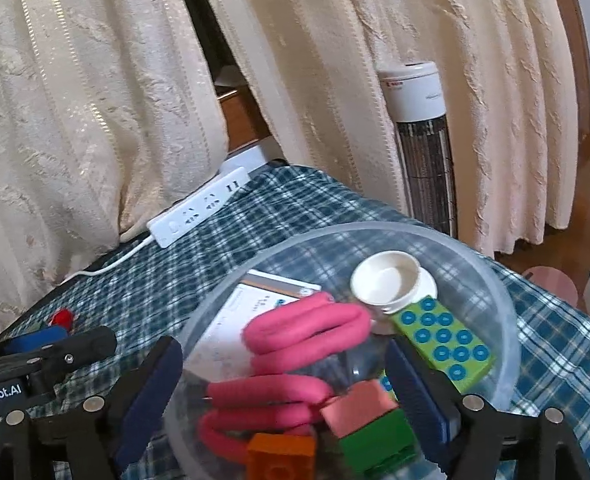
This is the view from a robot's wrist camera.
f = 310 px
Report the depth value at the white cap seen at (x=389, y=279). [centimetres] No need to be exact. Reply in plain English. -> In this image, the depth of the white cap seen at (x=389, y=279) is roughly 22 cm.
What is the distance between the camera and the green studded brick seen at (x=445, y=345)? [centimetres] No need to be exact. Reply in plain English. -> In this image, the depth of the green studded brick seen at (x=445, y=345) is roughly 14 cm.
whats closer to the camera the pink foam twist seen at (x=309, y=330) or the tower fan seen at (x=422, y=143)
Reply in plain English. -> When the pink foam twist seen at (x=309, y=330) and the tower fan seen at (x=422, y=143) are compared by distance to the camera, the closer is the pink foam twist.
